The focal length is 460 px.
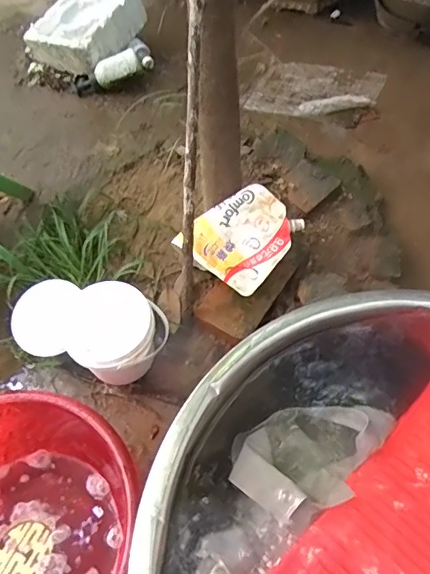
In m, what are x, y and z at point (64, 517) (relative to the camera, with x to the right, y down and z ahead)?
(-0.211, 0.323, 0.641)

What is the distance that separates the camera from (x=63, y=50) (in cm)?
131.0

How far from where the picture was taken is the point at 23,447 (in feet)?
2.260

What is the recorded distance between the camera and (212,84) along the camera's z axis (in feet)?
2.208

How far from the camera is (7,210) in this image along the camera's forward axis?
1043mm

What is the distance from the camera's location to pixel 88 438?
0.689 meters

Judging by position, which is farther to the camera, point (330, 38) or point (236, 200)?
point (330, 38)

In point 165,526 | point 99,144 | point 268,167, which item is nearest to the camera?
point 165,526

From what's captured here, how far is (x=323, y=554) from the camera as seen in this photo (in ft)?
1.523

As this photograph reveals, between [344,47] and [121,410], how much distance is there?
1.242 m

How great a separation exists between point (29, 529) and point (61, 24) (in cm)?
140.8

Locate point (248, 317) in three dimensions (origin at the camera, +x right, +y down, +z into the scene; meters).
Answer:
(0.057, 0.051, 0.772)

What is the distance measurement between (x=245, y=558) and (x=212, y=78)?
61.6 centimetres

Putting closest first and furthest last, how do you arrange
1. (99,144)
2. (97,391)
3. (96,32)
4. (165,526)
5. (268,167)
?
(165,526) → (97,391) → (268,167) → (99,144) → (96,32)

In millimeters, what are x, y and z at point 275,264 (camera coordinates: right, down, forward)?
(103, -39, 777)

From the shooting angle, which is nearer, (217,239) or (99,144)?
(217,239)

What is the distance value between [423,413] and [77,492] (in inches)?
19.15

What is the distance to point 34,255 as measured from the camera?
0.814 metres

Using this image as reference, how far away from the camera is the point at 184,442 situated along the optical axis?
531 mm

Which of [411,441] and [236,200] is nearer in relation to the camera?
[411,441]

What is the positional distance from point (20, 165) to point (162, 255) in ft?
2.149

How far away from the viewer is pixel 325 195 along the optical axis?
924mm

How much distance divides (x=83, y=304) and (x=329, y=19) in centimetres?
125.0
